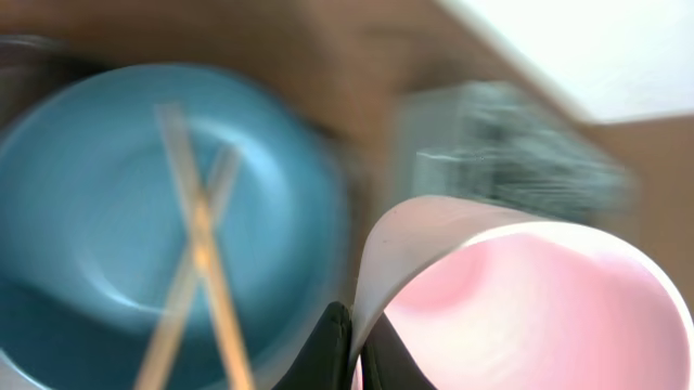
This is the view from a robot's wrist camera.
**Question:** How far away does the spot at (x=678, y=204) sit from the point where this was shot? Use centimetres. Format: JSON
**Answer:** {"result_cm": 65.2}

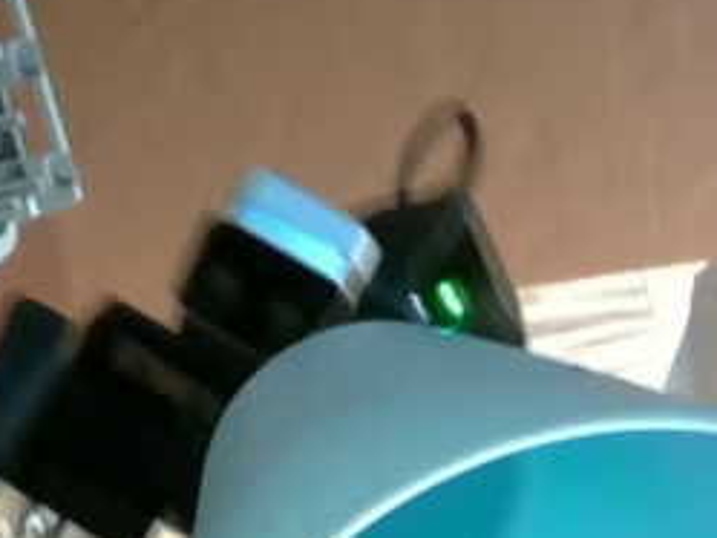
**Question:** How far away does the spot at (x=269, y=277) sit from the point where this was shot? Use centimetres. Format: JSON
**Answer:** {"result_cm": 24.0}

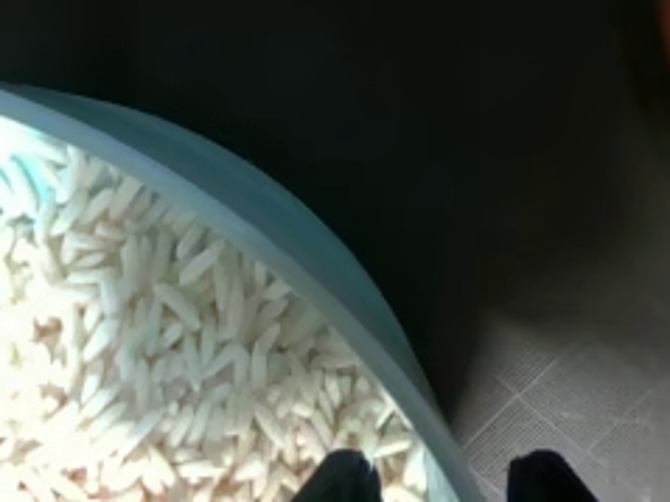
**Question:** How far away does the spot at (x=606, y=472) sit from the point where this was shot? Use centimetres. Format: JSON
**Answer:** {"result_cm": 12.2}

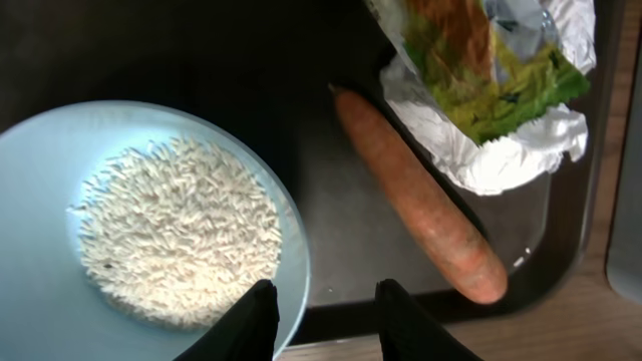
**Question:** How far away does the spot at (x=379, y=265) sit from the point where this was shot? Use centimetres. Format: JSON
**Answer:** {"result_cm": 17.6}

